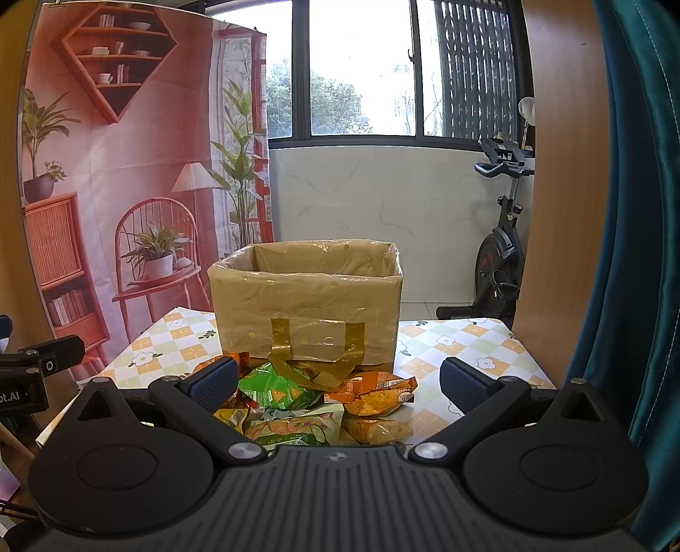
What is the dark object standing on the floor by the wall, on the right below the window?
It is an exercise bike.
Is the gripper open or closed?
Open
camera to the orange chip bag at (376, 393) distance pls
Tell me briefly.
The depth is 39.6 cm.
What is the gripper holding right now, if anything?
Nothing
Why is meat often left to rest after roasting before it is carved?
Resting helps the meat keep more of its juices when it is cut.
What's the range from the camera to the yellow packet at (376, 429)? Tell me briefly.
The camera is 36.7 cm from the yellow packet at (376, 429).
